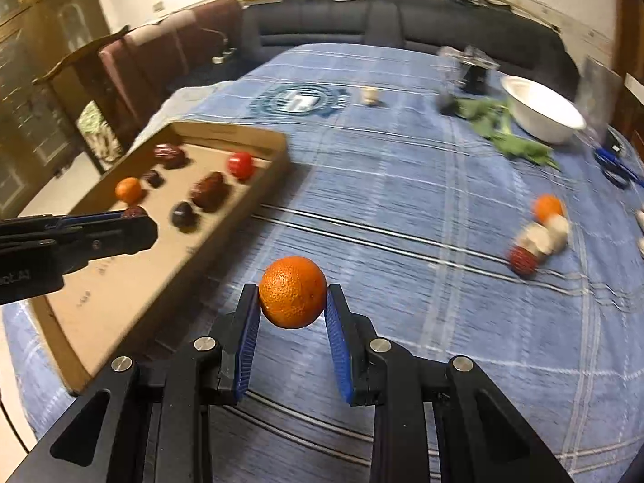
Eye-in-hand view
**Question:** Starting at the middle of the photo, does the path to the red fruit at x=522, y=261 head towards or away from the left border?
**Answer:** away from

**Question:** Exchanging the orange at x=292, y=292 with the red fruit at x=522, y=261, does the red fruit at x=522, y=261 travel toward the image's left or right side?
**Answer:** left

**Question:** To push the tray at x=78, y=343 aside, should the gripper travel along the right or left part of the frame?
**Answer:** left

